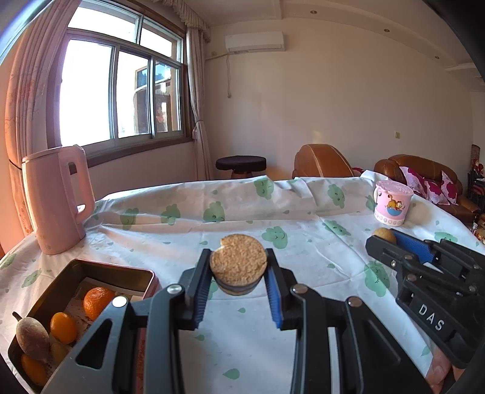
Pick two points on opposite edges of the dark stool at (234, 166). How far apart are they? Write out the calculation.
Physical span ≈ 55.8 cm
Opposite edges: (217, 168), (266, 164)
Span in the image = √((266 − 217)² + (168 − 164)²) = 49 px
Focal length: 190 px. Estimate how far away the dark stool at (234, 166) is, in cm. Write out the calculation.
Distance from the camera = focal length × physical span ÷ span in the image = 190 × 55.8 ÷ 49 = 216.4 cm
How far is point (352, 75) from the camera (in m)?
1.670
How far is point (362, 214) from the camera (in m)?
0.369
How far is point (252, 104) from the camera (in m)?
2.187
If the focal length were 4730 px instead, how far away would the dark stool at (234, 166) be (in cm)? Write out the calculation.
Distance from the camera = focal length × physical span ÷ span in the image = 4730 × 55.8 ÷ 49 = 5386.4 cm
